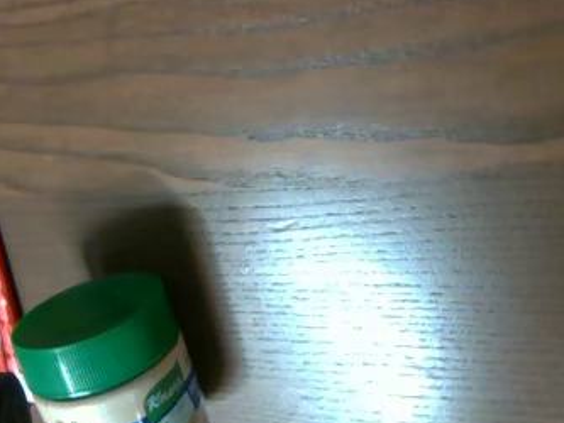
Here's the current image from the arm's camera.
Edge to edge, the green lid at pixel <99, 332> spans 5.9 cm.
